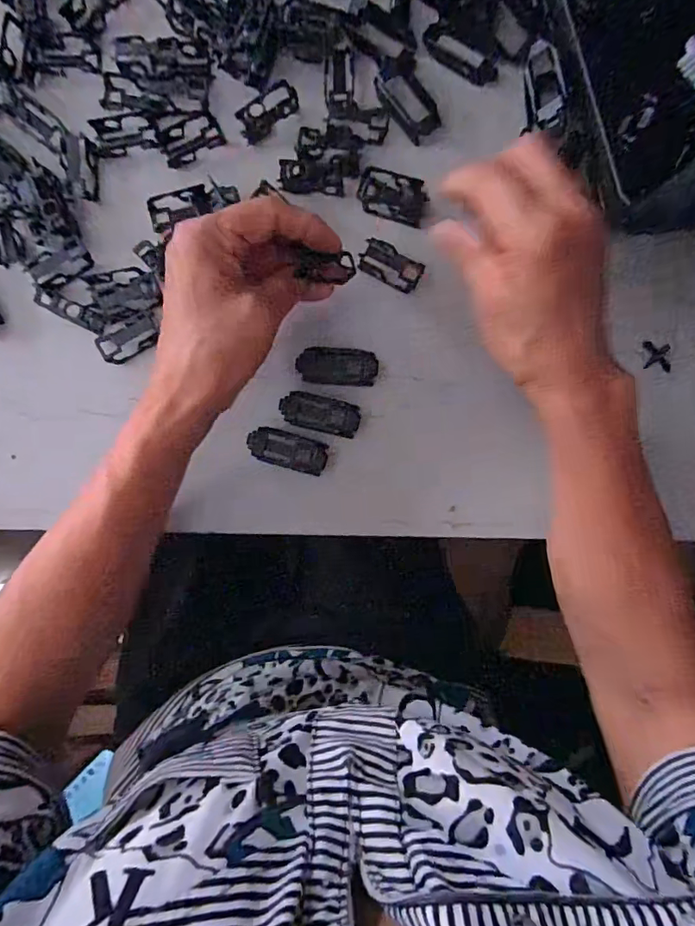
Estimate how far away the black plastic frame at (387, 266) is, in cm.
31.7
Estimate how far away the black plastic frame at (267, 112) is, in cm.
31.1
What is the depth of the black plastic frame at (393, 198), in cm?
31.7
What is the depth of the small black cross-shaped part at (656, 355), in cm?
32.7
